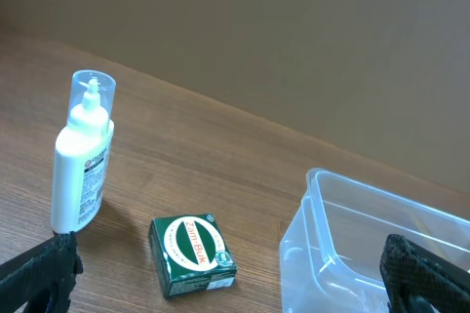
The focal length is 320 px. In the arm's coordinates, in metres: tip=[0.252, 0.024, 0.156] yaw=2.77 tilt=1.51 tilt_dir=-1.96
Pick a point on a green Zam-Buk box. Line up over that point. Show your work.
Green Zam-Buk box: pixel (195, 264)
Where the gripper would land: below the picture
Offset right in the picture ≈ 0.020 m
Offset up in the picture ≈ 0.108 m
Picture right, in the arm's axes = (cos(yaw), sin(yaw)) = (cos(2.77), sin(2.77)) = (-0.932, 0.363)
Picture up, in the arm's axes = (-sin(yaw), cos(yaw)) = (-0.363, -0.932)
Move = offset right × picture right + offset up × picture up = 0.020 × (-0.932, 0.363) + 0.108 × (-0.363, -0.932) = (-0.058, -0.093) m
Target = tip + move = (0.252, 0.024) + (-0.058, -0.093) = (0.194, -0.069) m
Distance to move = √((-0.058)² + (-0.093)²) = 0.110 m
Lined up before moving (within 0.02 m)? 0.110 ≥ 0.02, so no
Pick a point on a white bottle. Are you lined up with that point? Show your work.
White bottle: pixel (85, 137)
Where the gripper would land: below the picture
Offset right in the picture ≈ -0.088 m
Offset up in the picture ≈ 0.133 m
Picture right, in the arm's axes = (cos(yaw), sin(yaw)) = (cos(2.77), sin(2.77)) = (-0.932, 0.363)
Picture up, in the arm's axes = (-sin(yaw), cos(yaw)) = (-0.363, -0.932)
Move = offset right × picture right + offset up × picture up = -0.088 × (-0.932, 0.363) + 0.133 × (-0.363, -0.932) = (0.034, -0.156) m
Target = tip + move = (0.252, 0.024) + (0.034, -0.156) = (0.286, -0.132) m
Distance to move = √(0.034² + (-0.156)²) = 0.160 m
Lined up (within 0.02 m)? 0.160 ≥ 0.02, so no
